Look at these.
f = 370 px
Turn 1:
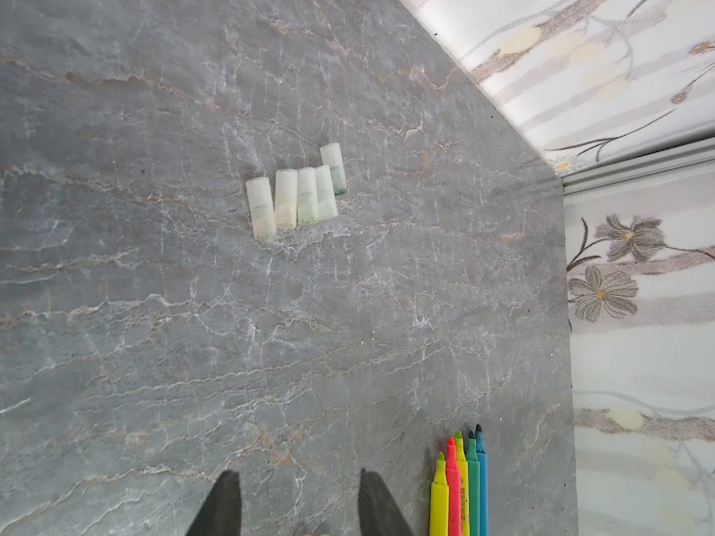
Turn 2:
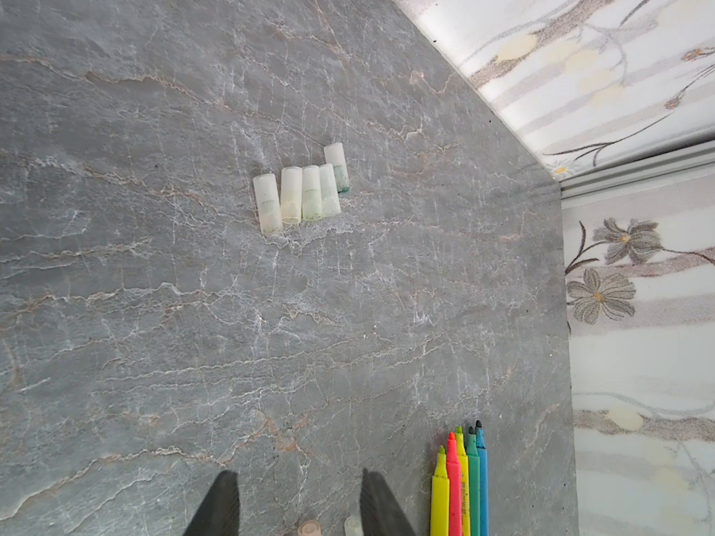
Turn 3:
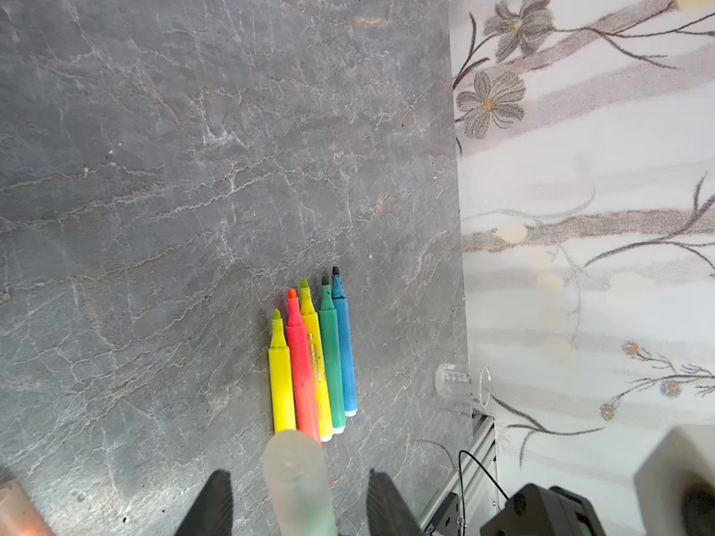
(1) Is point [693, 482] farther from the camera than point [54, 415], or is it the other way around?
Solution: point [54, 415]
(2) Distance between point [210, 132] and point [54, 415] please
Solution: 16.7 cm
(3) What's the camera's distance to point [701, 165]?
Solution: 54.4 cm
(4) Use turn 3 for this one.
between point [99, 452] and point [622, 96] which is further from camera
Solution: point [622, 96]
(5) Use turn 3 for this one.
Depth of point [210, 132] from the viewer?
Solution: 22.2 cm
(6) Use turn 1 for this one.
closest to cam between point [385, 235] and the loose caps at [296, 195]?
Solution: the loose caps at [296, 195]
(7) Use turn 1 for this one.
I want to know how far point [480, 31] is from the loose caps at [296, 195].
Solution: 38.5 cm
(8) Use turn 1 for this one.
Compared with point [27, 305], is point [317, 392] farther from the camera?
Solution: yes
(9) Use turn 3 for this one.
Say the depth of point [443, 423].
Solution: 52.5 cm
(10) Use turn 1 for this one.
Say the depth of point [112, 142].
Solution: 17.5 cm
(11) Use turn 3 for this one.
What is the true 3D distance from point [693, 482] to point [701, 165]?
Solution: 59.7 cm
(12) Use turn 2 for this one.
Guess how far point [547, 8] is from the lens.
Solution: 48.0 cm
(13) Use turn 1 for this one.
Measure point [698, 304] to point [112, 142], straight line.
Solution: 84.4 cm
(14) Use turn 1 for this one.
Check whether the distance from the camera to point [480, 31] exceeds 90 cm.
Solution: no
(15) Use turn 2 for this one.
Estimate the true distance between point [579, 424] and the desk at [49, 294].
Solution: 85.3 cm
